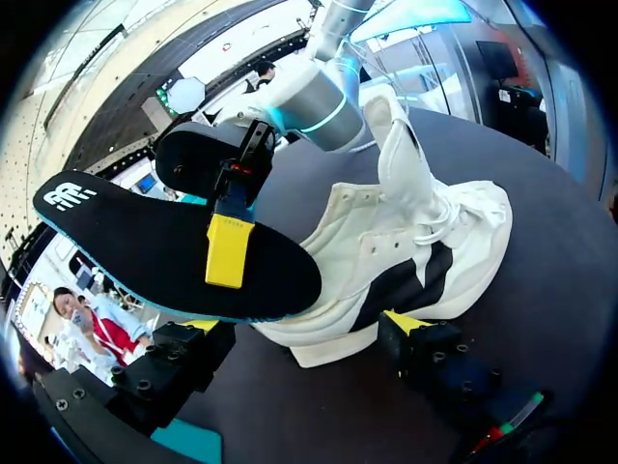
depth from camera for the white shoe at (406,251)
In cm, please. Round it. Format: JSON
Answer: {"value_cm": 12}
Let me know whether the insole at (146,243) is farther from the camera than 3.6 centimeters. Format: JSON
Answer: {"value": true}
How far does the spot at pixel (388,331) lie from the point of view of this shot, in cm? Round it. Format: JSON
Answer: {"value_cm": 9}
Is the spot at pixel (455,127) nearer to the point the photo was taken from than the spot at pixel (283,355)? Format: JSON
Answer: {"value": false}
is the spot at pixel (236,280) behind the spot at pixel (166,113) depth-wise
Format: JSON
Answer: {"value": false}
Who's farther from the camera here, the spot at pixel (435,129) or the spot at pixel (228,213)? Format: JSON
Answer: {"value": "spot at pixel (435,129)"}
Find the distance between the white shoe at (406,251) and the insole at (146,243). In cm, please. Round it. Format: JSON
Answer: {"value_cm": 16}
